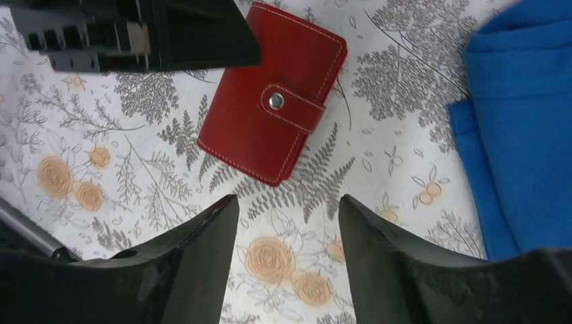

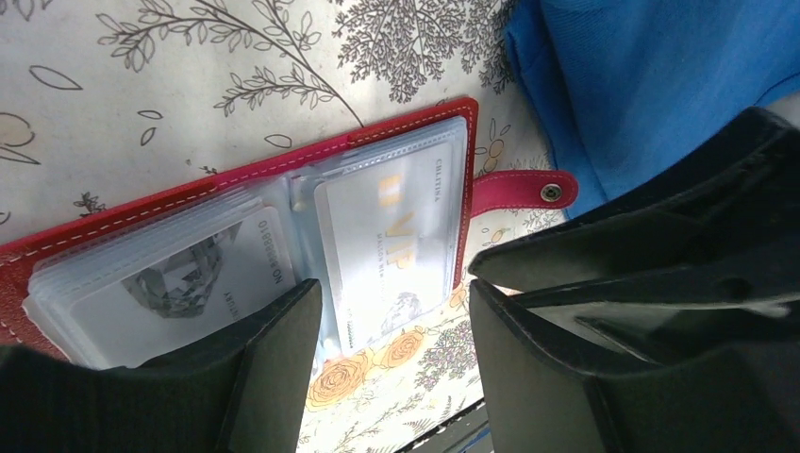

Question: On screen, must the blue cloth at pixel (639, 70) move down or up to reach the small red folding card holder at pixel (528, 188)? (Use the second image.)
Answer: down

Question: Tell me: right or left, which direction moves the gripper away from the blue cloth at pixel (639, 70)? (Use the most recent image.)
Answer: left

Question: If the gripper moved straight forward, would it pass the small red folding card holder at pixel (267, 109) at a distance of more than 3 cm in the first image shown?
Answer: nope

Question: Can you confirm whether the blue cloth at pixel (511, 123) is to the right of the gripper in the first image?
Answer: yep

